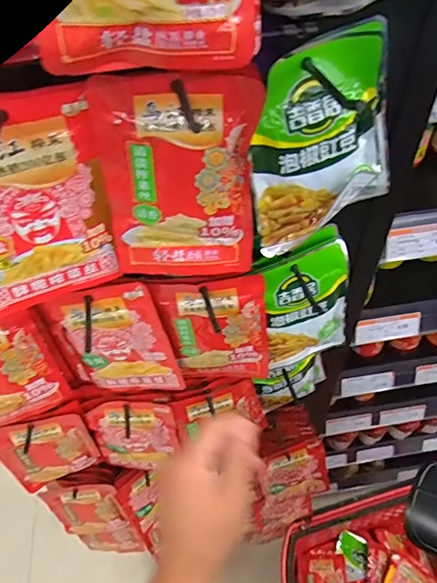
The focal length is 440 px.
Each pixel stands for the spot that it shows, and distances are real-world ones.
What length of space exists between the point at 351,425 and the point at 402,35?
29.85 inches

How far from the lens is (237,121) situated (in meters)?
0.298

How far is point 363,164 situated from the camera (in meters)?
0.362

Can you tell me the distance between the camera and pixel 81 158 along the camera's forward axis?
31.0 cm

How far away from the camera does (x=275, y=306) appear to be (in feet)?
1.456

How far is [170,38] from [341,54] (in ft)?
0.438

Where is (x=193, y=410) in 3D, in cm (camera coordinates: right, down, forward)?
(-3.0, 14.6, 54.1)

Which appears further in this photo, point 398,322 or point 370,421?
point 370,421

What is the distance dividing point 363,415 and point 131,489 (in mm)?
492

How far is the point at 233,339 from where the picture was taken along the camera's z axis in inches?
18.29

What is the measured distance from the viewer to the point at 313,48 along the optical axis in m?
0.296

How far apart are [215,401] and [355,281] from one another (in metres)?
0.226

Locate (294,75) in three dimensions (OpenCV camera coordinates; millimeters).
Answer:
(52, -147, 300)

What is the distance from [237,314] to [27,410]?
26.8 centimetres

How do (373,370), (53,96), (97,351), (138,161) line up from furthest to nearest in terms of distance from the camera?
(373,370)
(97,351)
(138,161)
(53,96)

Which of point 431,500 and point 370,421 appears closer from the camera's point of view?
point 431,500

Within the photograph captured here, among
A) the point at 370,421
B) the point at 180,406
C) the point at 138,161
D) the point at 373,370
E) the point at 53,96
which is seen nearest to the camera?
the point at 53,96

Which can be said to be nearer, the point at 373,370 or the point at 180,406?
the point at 180,406

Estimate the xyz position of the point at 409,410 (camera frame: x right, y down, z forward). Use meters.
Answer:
(0.392, 0.244, 0.900)

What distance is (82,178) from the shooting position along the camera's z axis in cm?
32.0

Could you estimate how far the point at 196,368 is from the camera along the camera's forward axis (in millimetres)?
511

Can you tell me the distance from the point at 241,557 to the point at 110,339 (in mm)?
988

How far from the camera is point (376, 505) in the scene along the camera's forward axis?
39.23 inches
